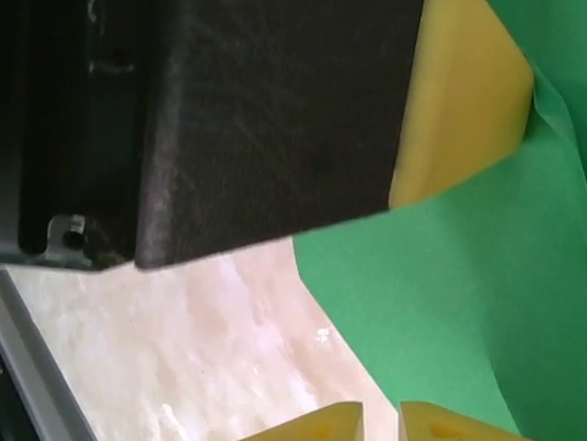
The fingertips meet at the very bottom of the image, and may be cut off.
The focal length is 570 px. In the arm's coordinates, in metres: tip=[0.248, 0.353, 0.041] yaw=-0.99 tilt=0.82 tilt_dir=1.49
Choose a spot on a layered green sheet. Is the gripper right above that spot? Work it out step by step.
Layered green sheet: at (533, 300)
Where the gripper would land: (479, 385)
Gap right in the image: about 0.012 m
Gap up in the image: about 0.018 m
Image right, in the arm's axes = (cos(yaw), sin(yaw)) = (cos(-0.99), sin(-0.99)) = (0.549, -0.836)
Image up, in the arm's axes = (-sin(yaw), cos(yaw)) = (0.836, 0.549)
Move = gap right * image right + gap up * image up = 0.012 * (0.549, -0.836) + 0.018 * (0.836, 0.549) = (0.022, 0.000) m
Goal = tip + move = (0.248, 0.353) + (0.022, 0.000) = (0.270, 0.353) m
Length of the move = sqrt(0.022^2 + 0.000^2) = 0.022 m
Lined up (within 0.02 m)? 0.022 >= 0.02, so no
